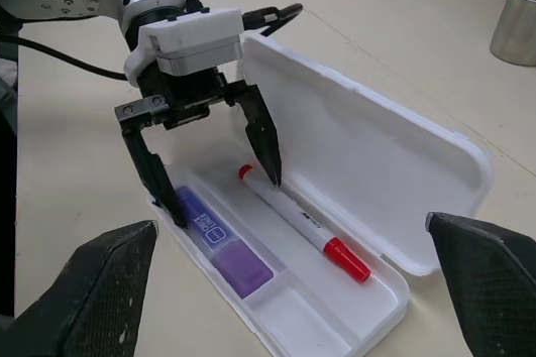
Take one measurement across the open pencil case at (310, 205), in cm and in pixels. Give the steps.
True size ≈ 15.5 cm
Edge pixels: (241, 318), (380, 95)
Size in the image = √((380 - 241)² + (318 - 95)²) = 263 px
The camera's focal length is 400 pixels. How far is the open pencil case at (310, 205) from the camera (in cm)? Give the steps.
Distance from the camera = focal length · true size / size in the image = 400 · 15.5 / 263 = 23.6 cm
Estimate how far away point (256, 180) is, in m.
0.31
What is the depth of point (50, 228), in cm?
29.3
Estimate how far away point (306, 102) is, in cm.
27.2
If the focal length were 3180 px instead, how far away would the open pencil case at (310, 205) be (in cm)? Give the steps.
Distance from the camera = focal length · true size / size in the image = 3180 · 15.5 / 263 = 187.4 cm
